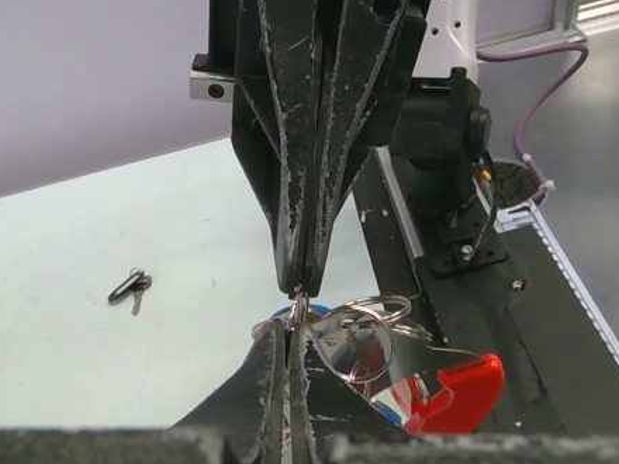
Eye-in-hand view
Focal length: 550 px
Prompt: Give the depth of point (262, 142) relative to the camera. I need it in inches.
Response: 7.8 in.

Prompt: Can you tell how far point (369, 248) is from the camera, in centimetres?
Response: 57.2 cm.

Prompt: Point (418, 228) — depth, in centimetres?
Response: 55.8 cm.

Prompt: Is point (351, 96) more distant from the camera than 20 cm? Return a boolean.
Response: False

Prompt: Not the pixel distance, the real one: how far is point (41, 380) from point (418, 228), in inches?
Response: 15.9 in.

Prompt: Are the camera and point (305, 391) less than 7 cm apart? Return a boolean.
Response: False

